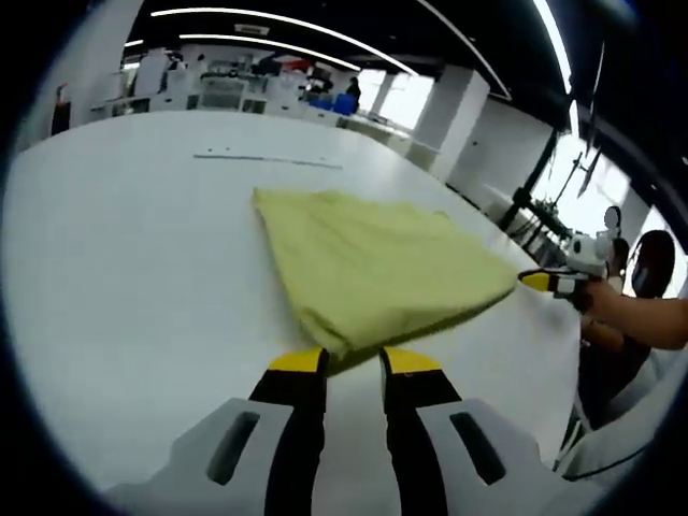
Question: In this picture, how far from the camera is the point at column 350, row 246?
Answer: The depth is 21.9 cm.

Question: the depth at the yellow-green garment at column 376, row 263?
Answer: The depth is 21.0 cm.

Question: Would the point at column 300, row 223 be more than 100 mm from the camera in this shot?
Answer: yep

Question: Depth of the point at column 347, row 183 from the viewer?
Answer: That's 37.5 cm.

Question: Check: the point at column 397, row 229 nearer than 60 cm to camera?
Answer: yep

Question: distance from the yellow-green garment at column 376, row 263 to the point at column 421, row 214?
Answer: The distance is about 19.4 cm.

